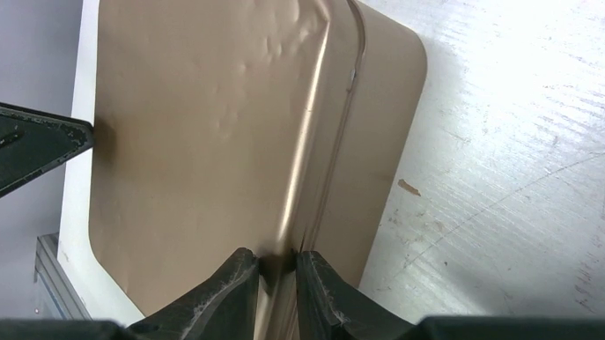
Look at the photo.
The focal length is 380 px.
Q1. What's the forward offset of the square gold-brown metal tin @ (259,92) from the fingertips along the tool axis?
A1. 39 mm along the approach axis.

